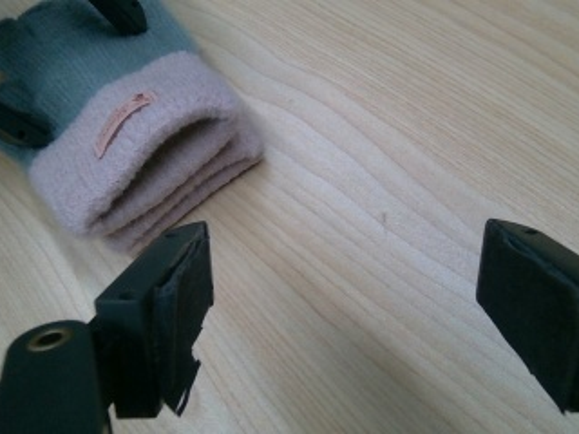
### Not the pixel distance, the real one: how far is pixel <151, 201> from pixel <389, 324>?
a. 14.5 centimeters
b. 10.2 centimeters
b

### Depth estimate for the small tan tag seen at <116, 125>, please.
a. 26.1 centimeters
b. 8.5 centimeters
c. 14.9 centimeters
c

### Depth of pixel <100, 150> from the viewer?
a. 14.8 centimeters
b. 31.0 centimeters
c. 21.4 centimeters
a

